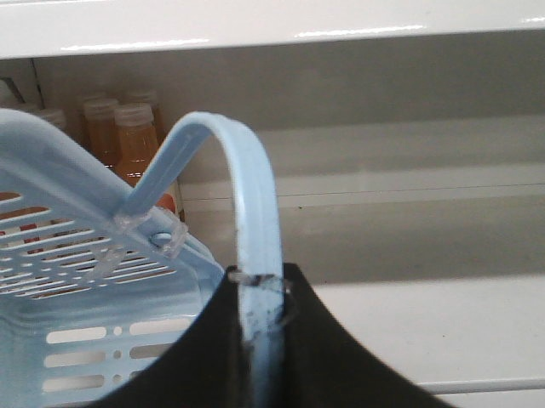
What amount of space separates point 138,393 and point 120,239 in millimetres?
161

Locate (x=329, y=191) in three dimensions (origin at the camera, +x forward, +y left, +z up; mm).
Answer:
(640, -103, -10)

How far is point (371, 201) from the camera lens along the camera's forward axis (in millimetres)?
604

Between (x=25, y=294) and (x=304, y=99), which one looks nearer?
(x=25, y=294)

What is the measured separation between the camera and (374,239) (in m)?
0.520

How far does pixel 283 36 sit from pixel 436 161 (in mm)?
467

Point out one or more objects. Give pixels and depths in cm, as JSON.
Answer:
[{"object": "basket", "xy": [76, 280], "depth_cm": 30.1}]

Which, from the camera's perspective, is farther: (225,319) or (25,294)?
(25,294)

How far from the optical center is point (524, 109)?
1.954 feet

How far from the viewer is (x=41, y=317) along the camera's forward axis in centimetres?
35.5

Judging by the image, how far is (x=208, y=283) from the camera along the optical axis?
307mm

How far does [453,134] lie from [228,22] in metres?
0.481

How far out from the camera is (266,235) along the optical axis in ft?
0.317

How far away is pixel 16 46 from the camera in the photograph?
8.19 inches

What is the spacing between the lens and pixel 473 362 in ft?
1.140

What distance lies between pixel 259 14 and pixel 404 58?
40.2cm

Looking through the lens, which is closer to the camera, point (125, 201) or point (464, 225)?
point (125, 201)

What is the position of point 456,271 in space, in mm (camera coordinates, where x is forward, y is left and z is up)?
(458, -211, -94)
